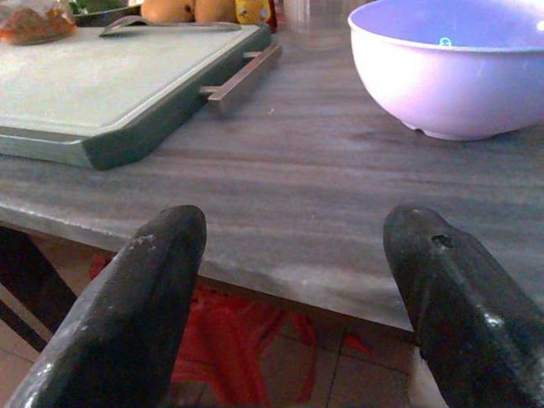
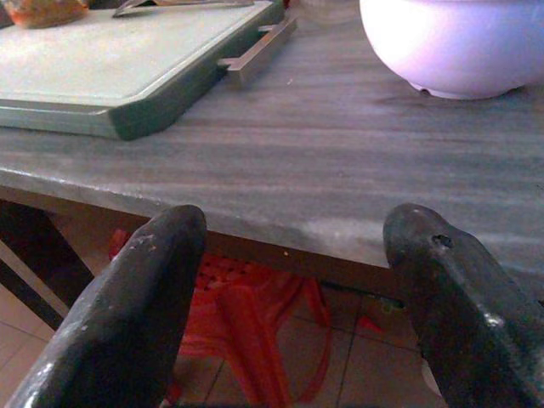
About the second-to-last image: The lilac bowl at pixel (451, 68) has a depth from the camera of 6.1 inches.
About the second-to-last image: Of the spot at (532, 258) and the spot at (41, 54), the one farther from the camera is the spot at (41, 54).
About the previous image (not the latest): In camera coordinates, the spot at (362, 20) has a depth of 8.9 inches.
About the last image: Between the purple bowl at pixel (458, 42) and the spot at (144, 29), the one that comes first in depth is the purple bowl at pixel (458, 42).
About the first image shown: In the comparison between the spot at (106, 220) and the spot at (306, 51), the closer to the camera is the spot at (106, 220).
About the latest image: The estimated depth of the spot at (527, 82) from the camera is 6.9 inches.
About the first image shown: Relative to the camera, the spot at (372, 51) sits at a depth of 6.9 inches.
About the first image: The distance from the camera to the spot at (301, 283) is 5.6 inches.
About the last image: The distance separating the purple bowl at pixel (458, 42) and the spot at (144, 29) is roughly 12.8 inches.
